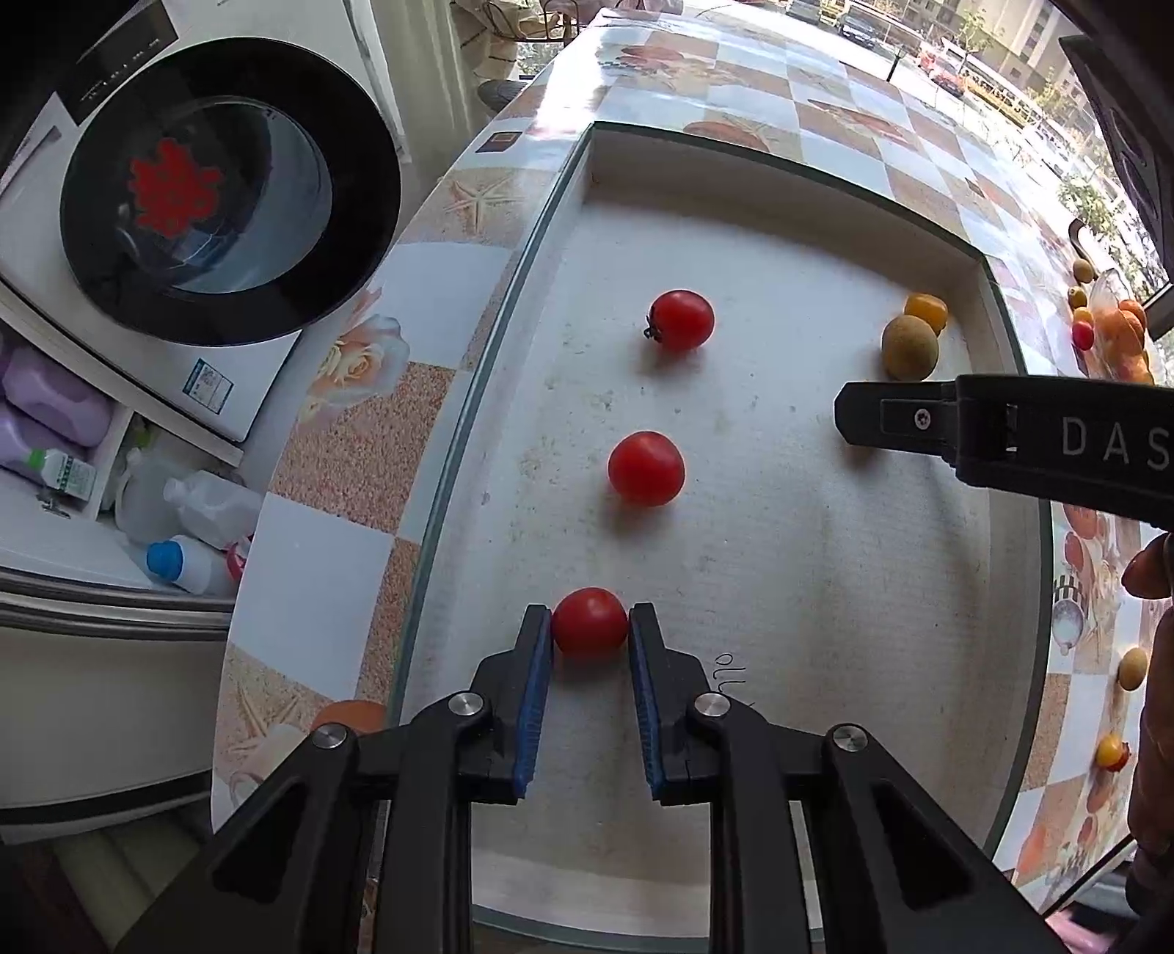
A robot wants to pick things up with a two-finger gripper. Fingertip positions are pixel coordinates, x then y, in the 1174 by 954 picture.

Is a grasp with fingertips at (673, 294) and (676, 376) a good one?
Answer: Yes

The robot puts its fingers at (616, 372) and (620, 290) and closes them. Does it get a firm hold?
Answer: No

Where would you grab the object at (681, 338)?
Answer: [[617, 335], [734, 329]]

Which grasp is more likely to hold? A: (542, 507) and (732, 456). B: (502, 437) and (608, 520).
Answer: A

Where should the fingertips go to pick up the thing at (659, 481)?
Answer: [[574, 465], [713, 499]]

